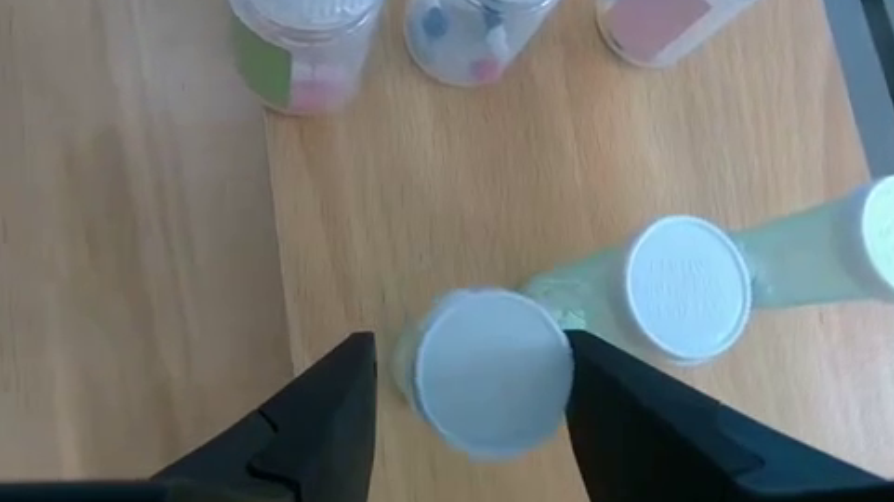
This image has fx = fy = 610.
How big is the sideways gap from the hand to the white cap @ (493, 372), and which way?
0.1 cm right.
